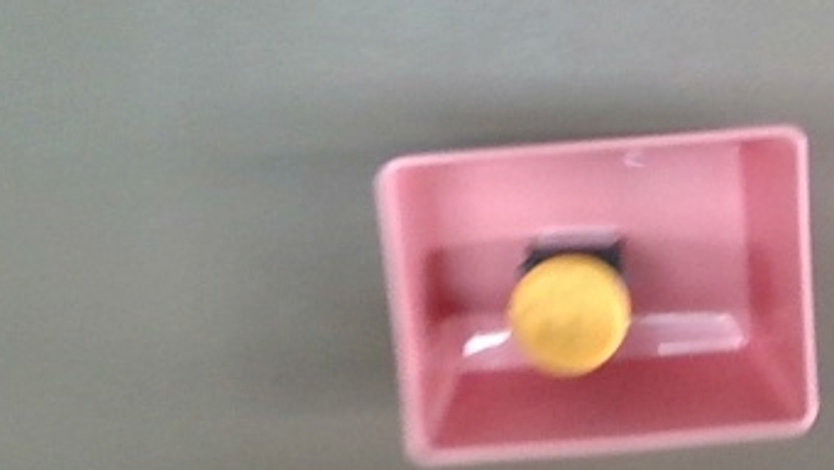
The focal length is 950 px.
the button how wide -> 1.6 inches
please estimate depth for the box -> 13.9 inches
